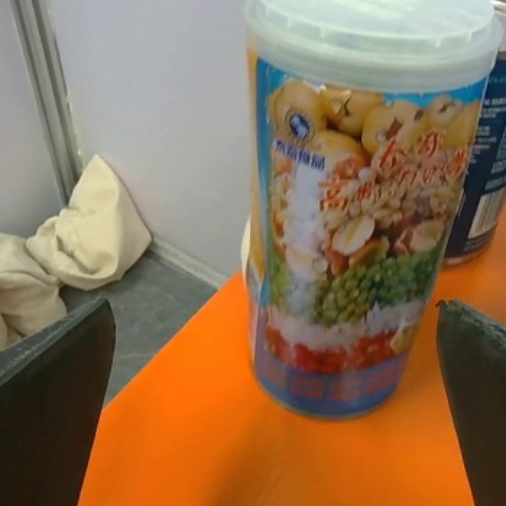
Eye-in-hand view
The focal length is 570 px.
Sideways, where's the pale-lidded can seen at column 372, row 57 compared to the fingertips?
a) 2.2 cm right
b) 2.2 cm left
a
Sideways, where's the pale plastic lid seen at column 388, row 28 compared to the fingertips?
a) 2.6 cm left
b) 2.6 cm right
b
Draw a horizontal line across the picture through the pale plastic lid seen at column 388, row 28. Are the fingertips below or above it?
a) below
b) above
a
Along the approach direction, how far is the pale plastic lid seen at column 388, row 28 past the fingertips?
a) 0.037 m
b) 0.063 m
a
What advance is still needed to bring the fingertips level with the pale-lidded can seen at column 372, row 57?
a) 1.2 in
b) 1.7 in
a
